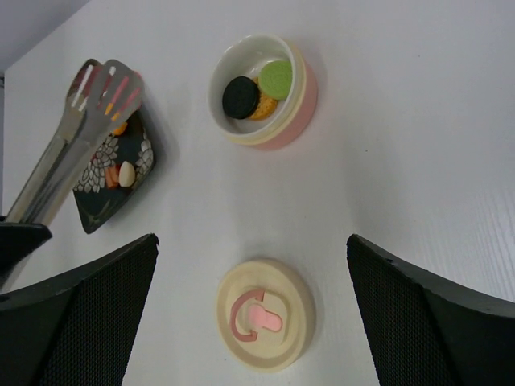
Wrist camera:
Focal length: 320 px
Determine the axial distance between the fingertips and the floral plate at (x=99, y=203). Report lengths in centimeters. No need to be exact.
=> 23
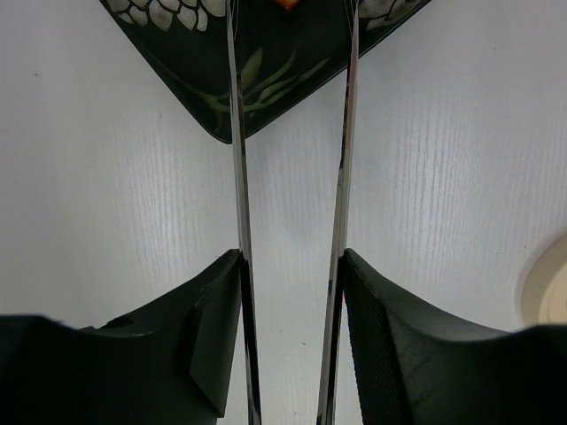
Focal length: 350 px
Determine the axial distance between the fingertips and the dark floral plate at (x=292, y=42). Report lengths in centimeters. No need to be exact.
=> 13
